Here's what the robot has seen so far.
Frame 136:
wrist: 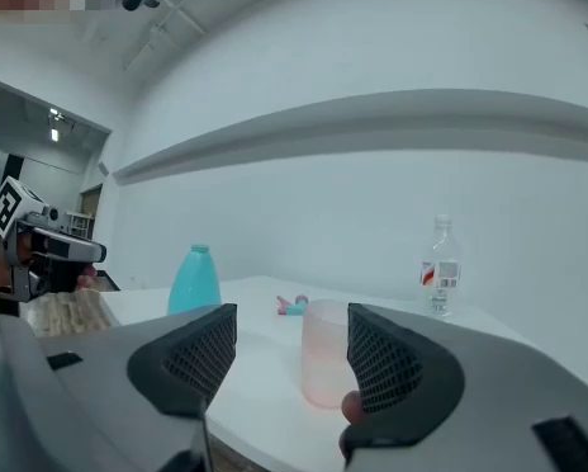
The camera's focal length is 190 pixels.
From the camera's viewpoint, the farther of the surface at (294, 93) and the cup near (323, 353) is the surface at (294, 93).
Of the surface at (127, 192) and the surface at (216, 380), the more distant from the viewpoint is the surface at (127, 192).
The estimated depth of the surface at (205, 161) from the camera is 118.1 cm.
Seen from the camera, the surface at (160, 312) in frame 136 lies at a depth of 30.8 cm.
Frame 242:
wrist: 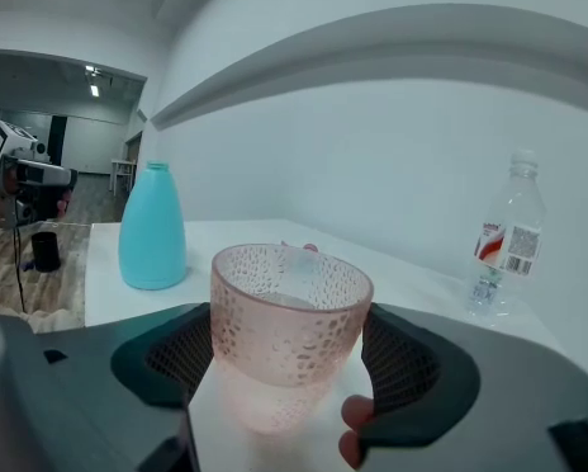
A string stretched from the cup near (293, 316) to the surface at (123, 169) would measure 538.4 cm.
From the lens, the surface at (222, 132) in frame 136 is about 95.4 cm away.
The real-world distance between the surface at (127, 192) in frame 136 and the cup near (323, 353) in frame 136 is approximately 287.2 cm.
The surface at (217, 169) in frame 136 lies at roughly 111.2 cm from the camera.
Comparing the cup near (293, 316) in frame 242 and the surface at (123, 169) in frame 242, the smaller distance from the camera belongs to the cup near (293, 316) in frame 242.
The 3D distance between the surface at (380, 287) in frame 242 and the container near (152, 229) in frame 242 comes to 35.1 cm.
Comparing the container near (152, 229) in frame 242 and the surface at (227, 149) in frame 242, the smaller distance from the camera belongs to the container near (152, 229) in frame 242.
